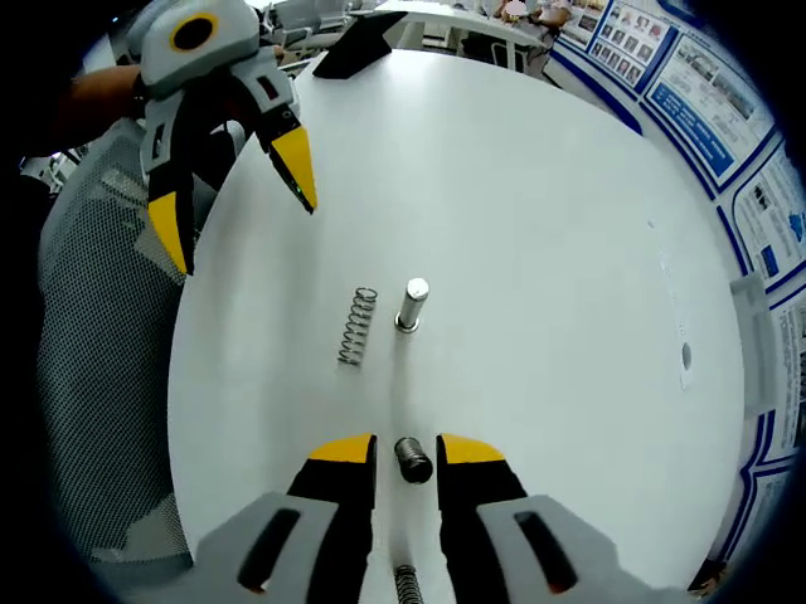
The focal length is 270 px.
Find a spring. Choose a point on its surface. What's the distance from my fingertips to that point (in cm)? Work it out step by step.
Where the fingertips would meet: at (416, 432), depth ≈ 12.5 cm
Spring: at (365, 298), depth ≈ 18.5 cm
Forward = object depth - fingertip depth = 18.5 - 12.5 = 6.0 cm
Right of the fingertips ≈ -3.4 cm
Down from the fingertips ≈ -7.1 cm
Total distance = √(forward² + right² + down²) = √(6.0² + (-3.4)² + (-7.1)²) = 9.9 cm
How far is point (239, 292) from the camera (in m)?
0.18
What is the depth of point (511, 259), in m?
0.21
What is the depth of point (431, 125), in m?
0.27
